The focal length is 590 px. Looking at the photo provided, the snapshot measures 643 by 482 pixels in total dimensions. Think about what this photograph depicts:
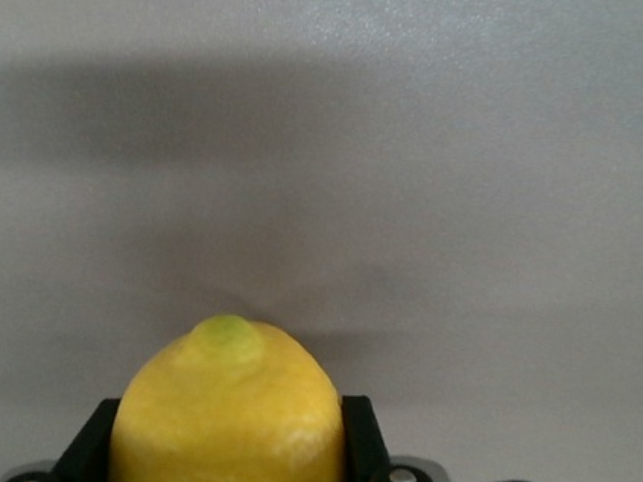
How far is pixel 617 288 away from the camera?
0.183 metres

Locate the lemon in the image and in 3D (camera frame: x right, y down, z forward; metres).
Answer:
[222,458], at (-0.022, 0.048, 0.131)

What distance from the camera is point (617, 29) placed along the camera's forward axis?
0.523 feet

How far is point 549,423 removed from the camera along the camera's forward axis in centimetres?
19.7

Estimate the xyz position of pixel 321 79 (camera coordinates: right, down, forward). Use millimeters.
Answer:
(0, -44, 158)

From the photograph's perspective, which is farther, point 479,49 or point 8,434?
point 8,434

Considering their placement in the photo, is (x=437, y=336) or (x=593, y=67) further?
(x=437, y=336)

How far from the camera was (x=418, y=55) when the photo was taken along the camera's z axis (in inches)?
6.22

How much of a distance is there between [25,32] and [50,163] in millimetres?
36

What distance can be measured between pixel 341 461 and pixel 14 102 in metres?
0.126

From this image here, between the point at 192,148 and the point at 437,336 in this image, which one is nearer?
the point at 192,148

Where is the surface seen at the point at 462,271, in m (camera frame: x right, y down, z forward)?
(0.041, 0.009, 0.179)

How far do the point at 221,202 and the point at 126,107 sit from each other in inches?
1.47

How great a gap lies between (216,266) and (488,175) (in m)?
0.083

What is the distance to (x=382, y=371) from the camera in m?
0.187

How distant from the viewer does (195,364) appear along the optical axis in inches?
5.85

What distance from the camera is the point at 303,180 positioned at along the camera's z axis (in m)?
0.167

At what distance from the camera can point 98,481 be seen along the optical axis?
12.9 centimetres
